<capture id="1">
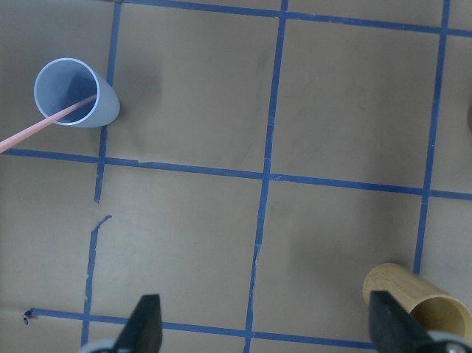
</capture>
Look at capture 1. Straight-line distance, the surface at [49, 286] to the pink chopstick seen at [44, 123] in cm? 27.3 centimeters
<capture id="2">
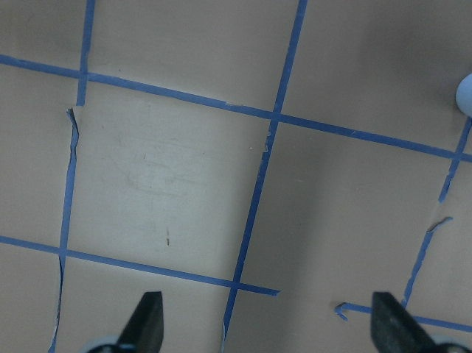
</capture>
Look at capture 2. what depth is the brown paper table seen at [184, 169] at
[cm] 44.2 centimeters
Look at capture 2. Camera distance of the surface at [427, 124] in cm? 43.1 centimeters
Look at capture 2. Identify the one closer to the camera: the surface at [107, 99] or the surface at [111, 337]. the surface at [107, 99]
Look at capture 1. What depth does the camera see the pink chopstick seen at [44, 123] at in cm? 37.9 centimeters
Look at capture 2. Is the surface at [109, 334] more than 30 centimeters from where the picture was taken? yes
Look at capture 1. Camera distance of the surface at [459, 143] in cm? 50.3 centimeters
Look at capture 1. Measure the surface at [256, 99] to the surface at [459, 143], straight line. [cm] 30.7 centimeters
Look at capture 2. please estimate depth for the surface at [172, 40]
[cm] 40.7 centimeters
